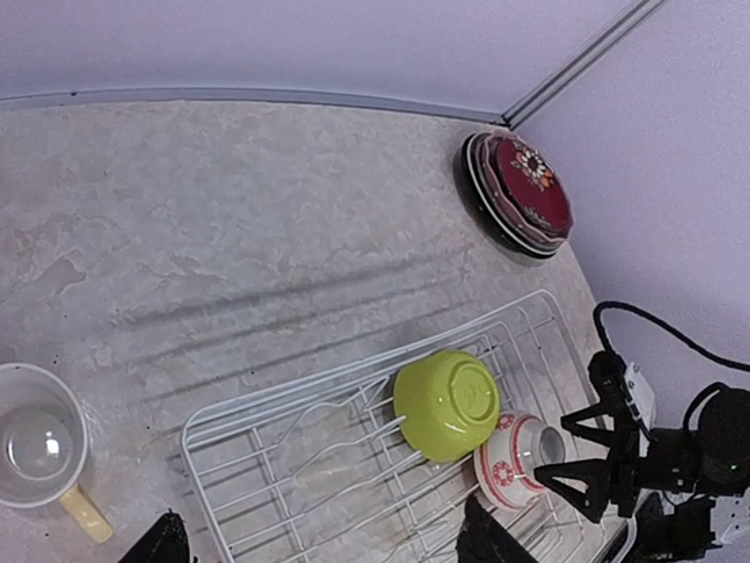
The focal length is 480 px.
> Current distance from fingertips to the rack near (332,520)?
Approximately 12.8 inches.
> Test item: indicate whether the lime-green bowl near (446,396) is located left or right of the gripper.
Right.
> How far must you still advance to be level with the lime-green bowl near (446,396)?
Approximately 10.3 inches.
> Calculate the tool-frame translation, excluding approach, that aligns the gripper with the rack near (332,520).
Right 0.5 inches and down 10.1 inches.
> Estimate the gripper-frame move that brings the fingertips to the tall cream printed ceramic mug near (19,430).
Left 8.6 inches, down 5.2 inches and forward 6.4 inches.
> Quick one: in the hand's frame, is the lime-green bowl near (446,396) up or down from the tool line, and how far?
Down 6.7 inches.
